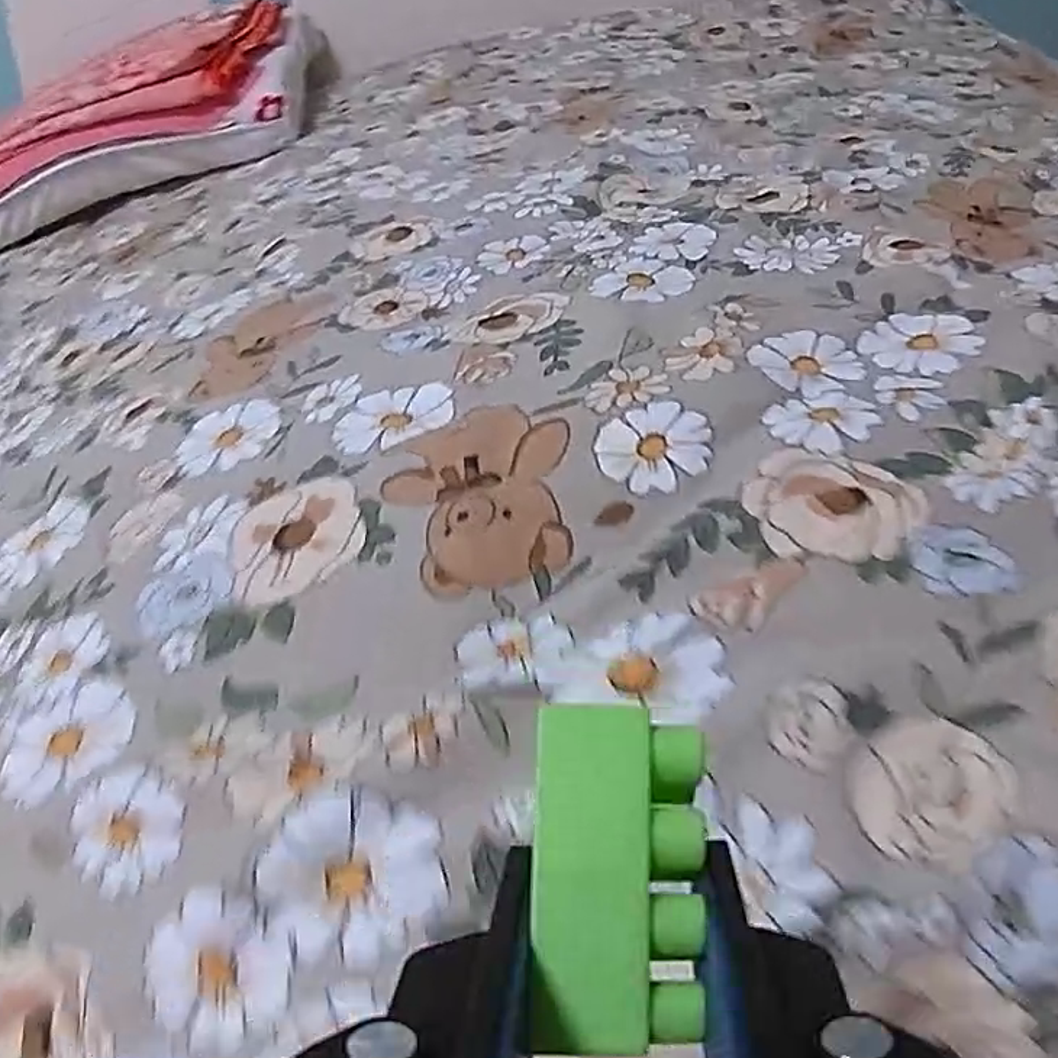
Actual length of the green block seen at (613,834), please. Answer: Approx. 4.2 centimetres.
